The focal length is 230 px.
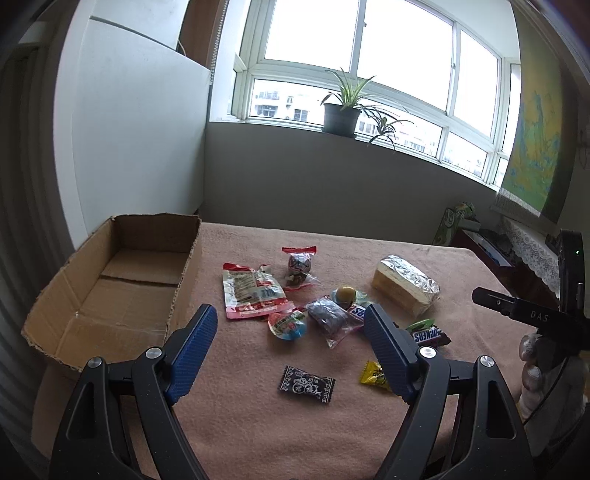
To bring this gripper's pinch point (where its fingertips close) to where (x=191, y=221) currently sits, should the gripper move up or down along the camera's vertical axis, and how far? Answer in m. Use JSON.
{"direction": "up", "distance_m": 0.070}

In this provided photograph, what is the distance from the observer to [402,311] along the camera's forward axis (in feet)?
0.967

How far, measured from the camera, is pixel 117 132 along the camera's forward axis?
0.842 ft

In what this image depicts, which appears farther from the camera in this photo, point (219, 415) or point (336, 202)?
point (336, 202)

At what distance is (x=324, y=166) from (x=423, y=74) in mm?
1445

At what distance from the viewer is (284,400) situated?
172 mm

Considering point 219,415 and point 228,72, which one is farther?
point 228,72

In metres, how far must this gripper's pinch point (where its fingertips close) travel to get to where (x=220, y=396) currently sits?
0.123

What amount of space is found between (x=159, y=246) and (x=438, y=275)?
0.522 m

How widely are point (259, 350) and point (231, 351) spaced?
0.096 ft

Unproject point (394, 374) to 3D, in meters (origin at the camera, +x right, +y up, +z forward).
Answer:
(0.040, -0.050, 0.070)

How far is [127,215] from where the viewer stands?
0.958ft

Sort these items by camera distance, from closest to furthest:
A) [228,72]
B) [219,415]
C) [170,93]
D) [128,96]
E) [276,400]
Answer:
[219,415] < [276,400] < [128,96] < [170,93] < [228,72]

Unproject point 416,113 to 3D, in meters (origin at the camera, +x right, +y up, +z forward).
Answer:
(0.976, 1.019, 1.338)

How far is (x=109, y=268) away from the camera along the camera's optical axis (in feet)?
0.863

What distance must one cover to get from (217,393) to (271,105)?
1.603 metres

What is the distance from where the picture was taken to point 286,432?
0.144 meters

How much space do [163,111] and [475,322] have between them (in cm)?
75.4

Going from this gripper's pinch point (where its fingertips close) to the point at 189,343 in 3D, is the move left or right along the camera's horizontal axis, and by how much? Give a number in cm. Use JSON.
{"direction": "left", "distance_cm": 4.1}

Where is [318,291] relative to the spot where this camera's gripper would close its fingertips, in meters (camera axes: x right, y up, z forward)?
(0.040, -0.031, 0.186)

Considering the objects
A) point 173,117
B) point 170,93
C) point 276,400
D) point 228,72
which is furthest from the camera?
point 228,72

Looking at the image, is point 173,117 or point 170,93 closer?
point 170,93

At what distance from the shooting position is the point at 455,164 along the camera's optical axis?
61.09 inches

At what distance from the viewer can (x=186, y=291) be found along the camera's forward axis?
0.746ft

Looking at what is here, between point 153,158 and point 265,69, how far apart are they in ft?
4.037

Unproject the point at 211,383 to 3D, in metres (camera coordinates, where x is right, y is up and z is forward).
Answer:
(-0.074, -0.128, 0.174)

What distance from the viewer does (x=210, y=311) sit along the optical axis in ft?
0.347
